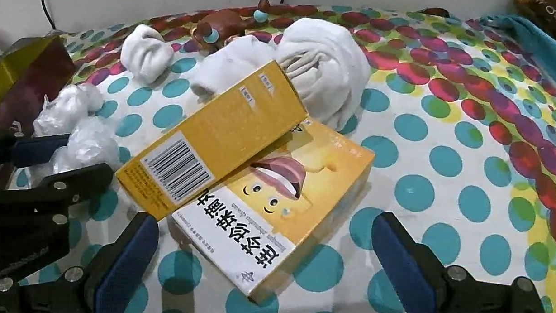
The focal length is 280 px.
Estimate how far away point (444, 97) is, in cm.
18.1
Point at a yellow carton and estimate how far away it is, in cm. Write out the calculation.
Position in the image: (246, 118)
Edges: (192, 114), (233, 171)
Span in pixels = sqrt((233 - 192)^2 + (171 - 114)^2) = 70 px
Physical span: about 2.9 cm
Distance from the camera = focal length * physical span / span in pixels = 280 * 2.9 / 70 = 11.6 cm
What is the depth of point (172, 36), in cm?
28.7
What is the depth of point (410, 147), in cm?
15.7
